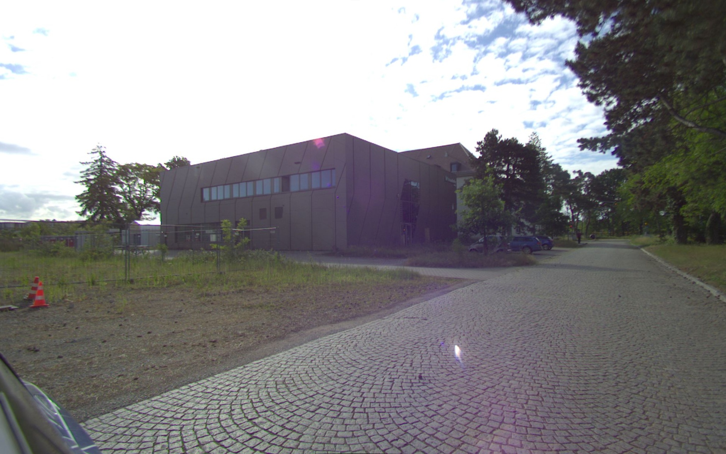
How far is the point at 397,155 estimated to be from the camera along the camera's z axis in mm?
40064

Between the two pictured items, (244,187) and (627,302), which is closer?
(627,302)

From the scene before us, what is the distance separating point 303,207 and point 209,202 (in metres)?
14.5

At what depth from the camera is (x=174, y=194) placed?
4715 cm

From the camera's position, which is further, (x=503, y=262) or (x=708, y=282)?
(x=503, y=262)

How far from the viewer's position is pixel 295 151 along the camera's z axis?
35492 millimetres

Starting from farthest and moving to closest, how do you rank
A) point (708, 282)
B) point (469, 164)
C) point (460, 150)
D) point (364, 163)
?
1. point (460, 150)
2. point (469, 164)
3. point (364, 163)
4. point (708, 282)

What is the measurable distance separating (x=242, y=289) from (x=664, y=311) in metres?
10.3

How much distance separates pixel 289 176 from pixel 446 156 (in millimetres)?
43970

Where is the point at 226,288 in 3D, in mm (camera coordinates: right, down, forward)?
(-4012, 1866, 11584)

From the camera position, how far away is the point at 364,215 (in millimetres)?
34501

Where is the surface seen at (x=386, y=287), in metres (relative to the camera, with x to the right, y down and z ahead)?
(0.87, 1.80, 11.31)

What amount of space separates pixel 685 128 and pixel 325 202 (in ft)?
80.4

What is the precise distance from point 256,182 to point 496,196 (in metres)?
25.1

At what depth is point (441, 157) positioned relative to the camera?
74006 mm

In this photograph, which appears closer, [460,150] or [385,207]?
[385,207]

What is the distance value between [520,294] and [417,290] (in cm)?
272

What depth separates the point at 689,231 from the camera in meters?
30.6

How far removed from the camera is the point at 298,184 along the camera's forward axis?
39.1 m

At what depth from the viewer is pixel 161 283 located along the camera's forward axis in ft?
39.9

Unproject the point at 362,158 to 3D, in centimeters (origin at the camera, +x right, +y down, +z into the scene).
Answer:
(42, -595, 3439)

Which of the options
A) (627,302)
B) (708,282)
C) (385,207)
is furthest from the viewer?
(385,207)

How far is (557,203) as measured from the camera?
4861 centimetres
